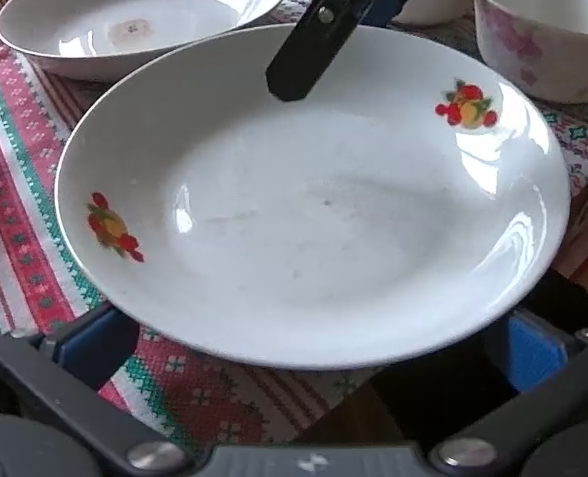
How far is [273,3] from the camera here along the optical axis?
0.890 ft

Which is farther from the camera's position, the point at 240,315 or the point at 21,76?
the point at 21,76

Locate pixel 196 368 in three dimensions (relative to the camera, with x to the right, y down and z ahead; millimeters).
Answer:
(-30, 40, 158)

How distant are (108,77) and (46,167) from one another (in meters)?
0.059

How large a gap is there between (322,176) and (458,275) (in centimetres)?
6.9

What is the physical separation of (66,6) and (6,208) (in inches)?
7.40

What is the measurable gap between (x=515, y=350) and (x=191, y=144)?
0.148 meters

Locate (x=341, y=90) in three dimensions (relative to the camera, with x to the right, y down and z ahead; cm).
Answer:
(2.0, -6.4, 22.5)

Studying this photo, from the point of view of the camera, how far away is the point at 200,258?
18.1 cm

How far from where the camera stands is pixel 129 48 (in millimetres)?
300

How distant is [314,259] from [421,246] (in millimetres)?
37

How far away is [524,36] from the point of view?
0.744 feet

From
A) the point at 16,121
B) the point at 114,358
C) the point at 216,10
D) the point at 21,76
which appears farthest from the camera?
the point at 216,10

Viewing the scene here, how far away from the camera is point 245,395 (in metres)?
0.151

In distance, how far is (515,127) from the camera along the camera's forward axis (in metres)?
0.182

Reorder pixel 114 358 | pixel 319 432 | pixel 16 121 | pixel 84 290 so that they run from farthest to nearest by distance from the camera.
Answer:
1. pixel 16 121
2. pixel 84 290
3. pixel 319 432
4. pixel 114 358

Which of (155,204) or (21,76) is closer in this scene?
(155,204)

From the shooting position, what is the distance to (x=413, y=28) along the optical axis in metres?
0.317

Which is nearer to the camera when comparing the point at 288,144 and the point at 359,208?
the point at 359,208

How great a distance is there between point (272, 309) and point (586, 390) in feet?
0.342

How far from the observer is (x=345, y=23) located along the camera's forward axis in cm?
16.3

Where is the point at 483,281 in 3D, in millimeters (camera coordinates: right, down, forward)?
(55, 14, 149)

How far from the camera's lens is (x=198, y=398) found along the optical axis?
151 mm
